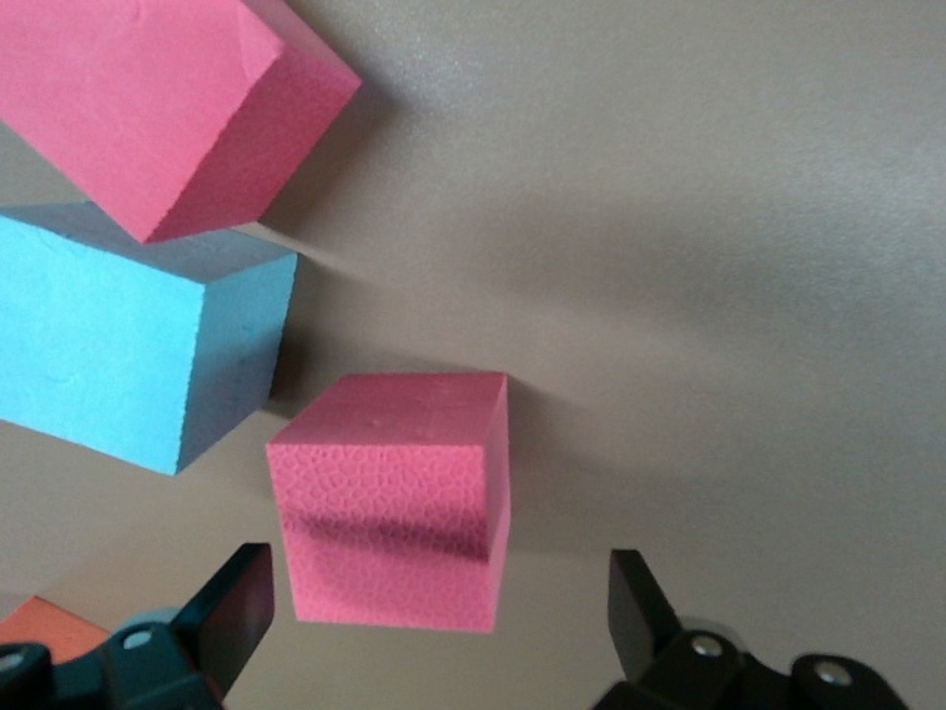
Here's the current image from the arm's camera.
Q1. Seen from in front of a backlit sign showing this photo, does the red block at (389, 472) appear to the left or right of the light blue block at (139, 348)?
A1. right

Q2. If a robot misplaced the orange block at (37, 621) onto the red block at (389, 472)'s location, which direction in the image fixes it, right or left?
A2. left

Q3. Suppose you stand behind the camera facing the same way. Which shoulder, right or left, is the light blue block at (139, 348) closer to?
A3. left

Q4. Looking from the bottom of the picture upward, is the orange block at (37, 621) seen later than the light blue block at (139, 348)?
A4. no

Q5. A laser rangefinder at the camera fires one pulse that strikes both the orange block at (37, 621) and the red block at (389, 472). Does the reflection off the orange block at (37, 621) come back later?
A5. yes

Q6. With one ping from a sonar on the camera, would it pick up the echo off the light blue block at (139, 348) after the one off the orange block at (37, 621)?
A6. no

